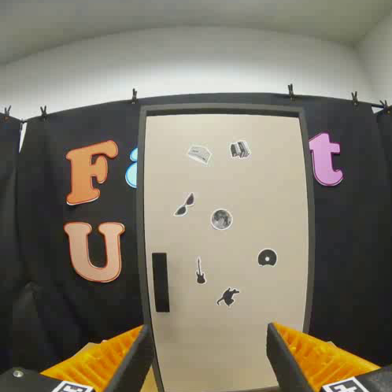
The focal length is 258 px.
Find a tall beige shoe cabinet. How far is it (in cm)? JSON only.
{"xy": [227, 250], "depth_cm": 51.0}
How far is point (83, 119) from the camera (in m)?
1.08
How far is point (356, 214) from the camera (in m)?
1.01
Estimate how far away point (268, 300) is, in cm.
50.9
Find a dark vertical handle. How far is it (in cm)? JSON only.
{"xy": [160, 282], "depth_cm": 50.0}
